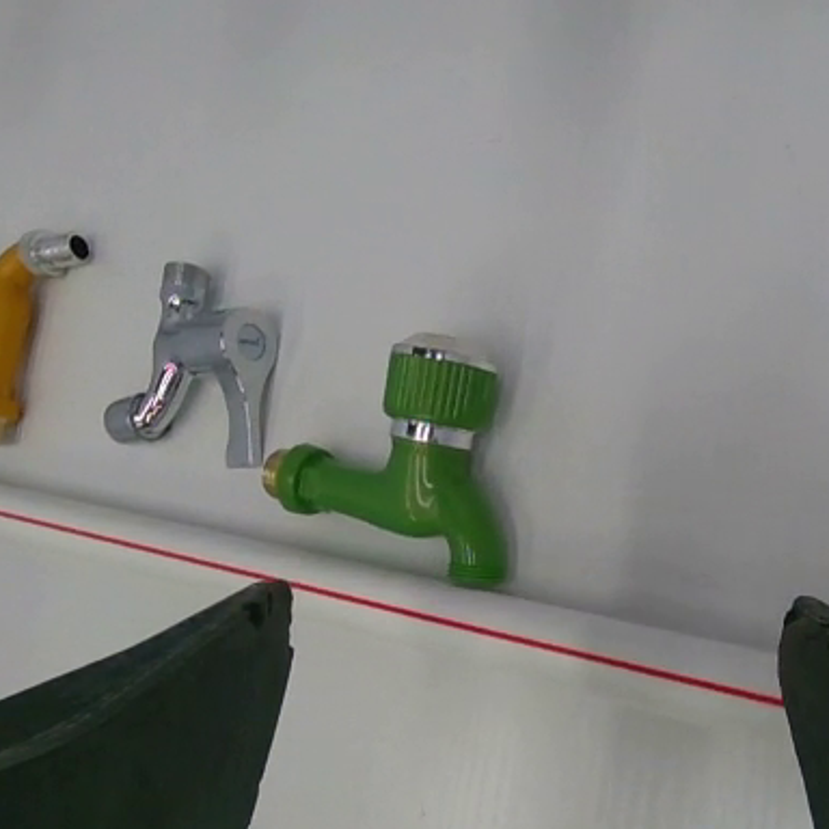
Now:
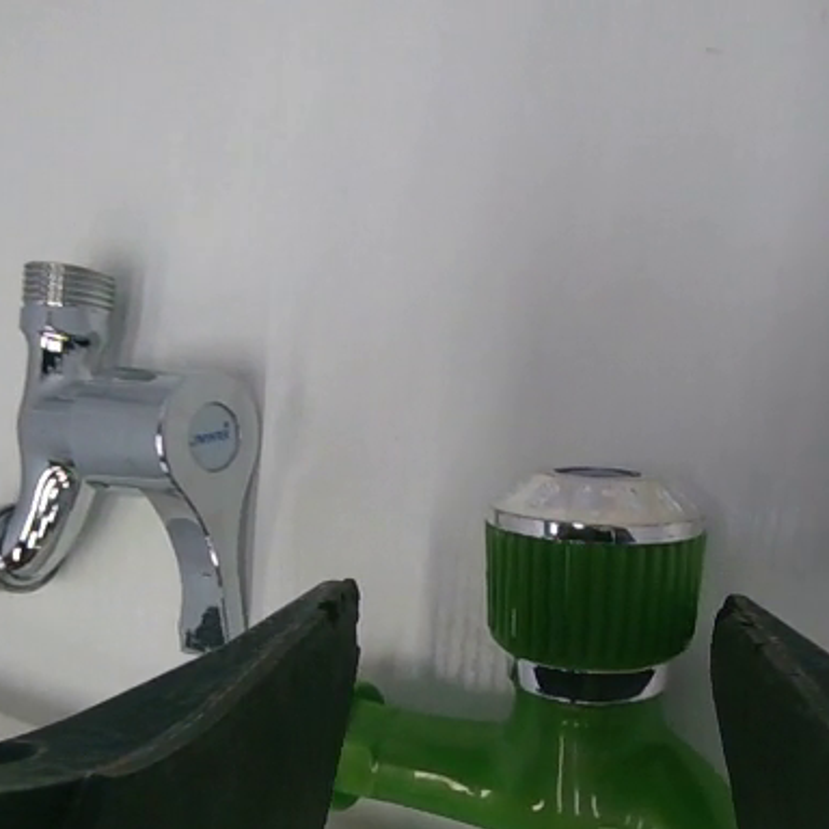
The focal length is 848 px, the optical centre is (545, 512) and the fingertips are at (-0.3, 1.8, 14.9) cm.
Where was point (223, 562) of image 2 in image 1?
[252, 410]
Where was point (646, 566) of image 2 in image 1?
[464, 376]
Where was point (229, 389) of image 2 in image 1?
[260, 318]
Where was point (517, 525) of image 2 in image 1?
[402, 349]
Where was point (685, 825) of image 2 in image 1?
[465, 519]
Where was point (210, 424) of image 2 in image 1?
[249, 335]
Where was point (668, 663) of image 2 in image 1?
[473, 433]
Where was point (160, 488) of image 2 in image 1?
[222, 367]
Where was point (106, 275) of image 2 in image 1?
[207, 271]
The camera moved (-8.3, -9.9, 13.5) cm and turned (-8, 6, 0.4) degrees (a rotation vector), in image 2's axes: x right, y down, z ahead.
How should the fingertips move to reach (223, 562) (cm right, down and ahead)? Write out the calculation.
Match in image 1: (252, 410)
Lens distortion: small
Without the rotation = (252, 410) rotated by (8, -6, -0.4) degrees = (137, 282)
Parallax in y = 282 - 562 = -280 px
Pixels from centre = 282 - 512 = -230 px
Depth = (focal length × move down - pixels from centre × move ahead) / parallax = (848 × (-9.9) - (-230) × 13.5) / (-280) = (-8395.2 - (-3105)) / (-280) = -5290.2 / (-280) = 18.9 cm
Right of the camera = (x - centre x) × depth / focal length = (223 - 545) × 18.9 / 848 = -7.2 cm
Down from the camera = (y - centre y) × depth / focal length = (562 - 512) × 18.9 / 848 = 1.1 cm
From the fingertips = (right, down, depth) - fingertips = (-7.2, 1.1, 18.9) - (-0.3, 1.8, 14.9) = (-6.9, -0.7, 4.0) cm
Is that point where the fingertips would close? no
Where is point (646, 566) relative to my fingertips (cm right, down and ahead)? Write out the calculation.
Match in image 1: (464, 376)
Lens distortion: small
Without the rotation = (464, 376) rotated by (8, -6, -0.4) degrees = (367, 248)
Parallax in y = 248 - 566 = -318 px
Pixels from centre = 248 - 512 = -264 px
Depth = (focal length × move down - pixels from centre × move ahead) / parallax = (848 × (-9.9) - (-264) × 13.5) / (-318) = (-8395.2 - (-3564)) / (-318) = -4831.2 / (-318) = 15.2 cm
Right of the camera = (x - centre x) × depth / focal length = (646 - 545) × 15.2 / 848 = 1.8 cm
Down from the camera = (y - centre y) × depth / focal length = (566 - 512) × 15.2 / 848 = 1.0 cm
From the fingertips = (right, down, depth) - fingertips = (1.8, 1.0, 15.2) - (-0.3, 1.8, 14.9) = (2.1, -0.8, 0.3) cm
Is that point where the fingertips would close? maybe
